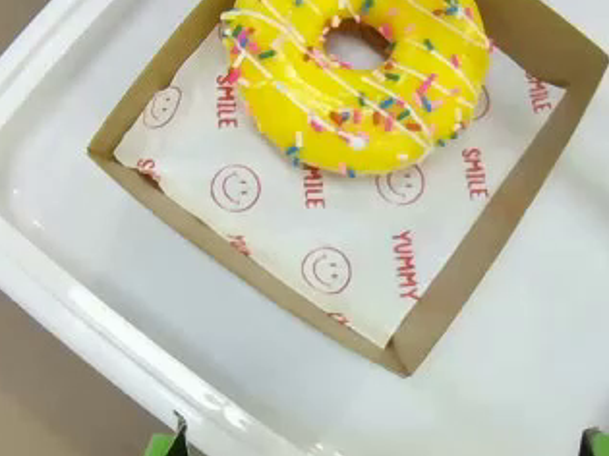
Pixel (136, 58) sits 25.7 cm from the camera.
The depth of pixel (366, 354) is 23.2 cm.
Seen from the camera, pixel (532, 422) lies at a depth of 24.1 cm.
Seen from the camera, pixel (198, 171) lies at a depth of 25.1 cm.
